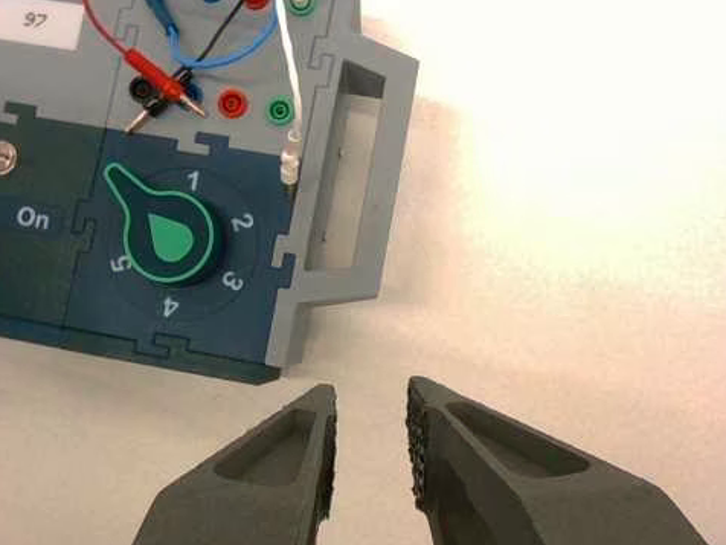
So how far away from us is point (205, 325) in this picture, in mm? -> 309
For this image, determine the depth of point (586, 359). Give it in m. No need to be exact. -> 0.39
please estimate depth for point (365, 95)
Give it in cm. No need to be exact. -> 35
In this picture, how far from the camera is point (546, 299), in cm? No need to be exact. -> 39
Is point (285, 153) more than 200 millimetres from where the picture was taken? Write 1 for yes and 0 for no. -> 1
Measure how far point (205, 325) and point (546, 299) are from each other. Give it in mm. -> 202
